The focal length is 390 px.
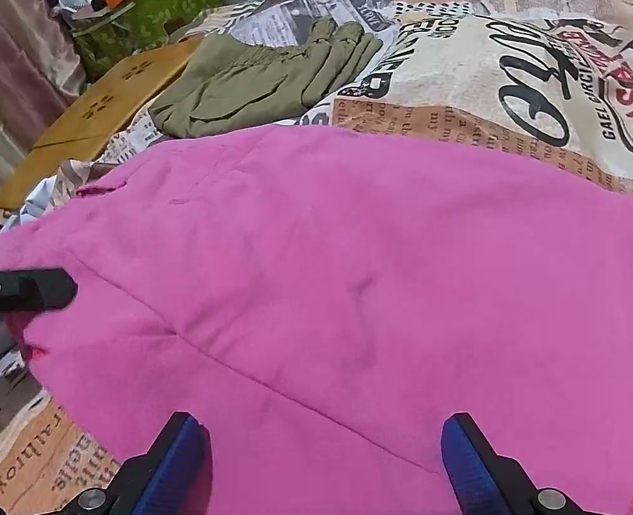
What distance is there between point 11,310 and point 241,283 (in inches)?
3.83

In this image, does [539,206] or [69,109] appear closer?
[539,206]

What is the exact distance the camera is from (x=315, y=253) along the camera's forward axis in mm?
150

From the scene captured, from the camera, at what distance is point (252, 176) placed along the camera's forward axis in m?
0.184

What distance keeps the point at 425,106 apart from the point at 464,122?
0.110 ft

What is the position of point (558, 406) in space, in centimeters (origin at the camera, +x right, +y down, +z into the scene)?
(7.6, 4.3, 9.9)

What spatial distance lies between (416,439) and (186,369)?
0.251ft

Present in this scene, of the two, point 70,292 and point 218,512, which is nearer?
point 218,512

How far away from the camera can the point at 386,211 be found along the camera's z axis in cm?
15.8

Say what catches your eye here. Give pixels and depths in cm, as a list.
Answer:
- olive-green folded garment [266,78]: 41.2 cm
- wooden board [100,115]: 65.2 cm

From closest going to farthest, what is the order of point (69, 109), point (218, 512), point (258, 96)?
point (218, 512)
point (258, 96)
point (69, 109)

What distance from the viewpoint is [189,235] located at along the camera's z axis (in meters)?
0.159

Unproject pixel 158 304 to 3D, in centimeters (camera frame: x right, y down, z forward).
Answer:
(-5.9, 1.6, 13.8)

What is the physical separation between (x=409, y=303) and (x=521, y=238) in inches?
2.31

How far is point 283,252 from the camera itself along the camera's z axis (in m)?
0.151

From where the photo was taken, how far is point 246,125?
1.216 ft

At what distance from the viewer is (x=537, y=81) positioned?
0.254 metres

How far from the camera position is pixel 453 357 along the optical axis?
0.388 feet
